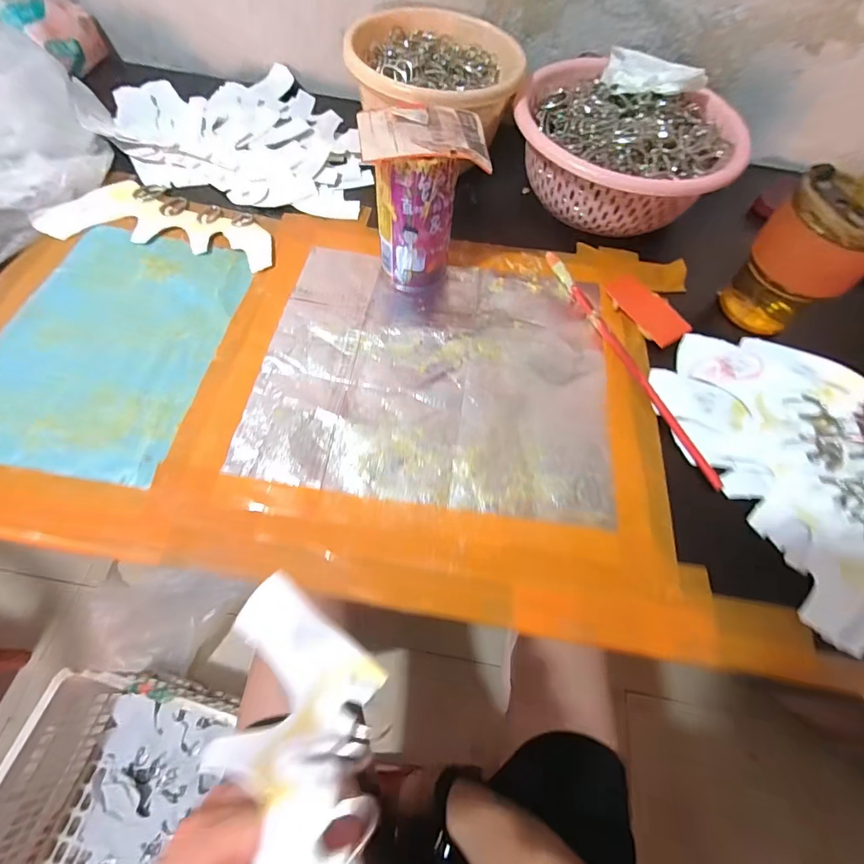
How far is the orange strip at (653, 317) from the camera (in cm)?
41.8
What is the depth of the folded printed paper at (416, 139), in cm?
32.2
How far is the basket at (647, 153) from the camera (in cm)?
45.1
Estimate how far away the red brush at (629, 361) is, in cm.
38.1
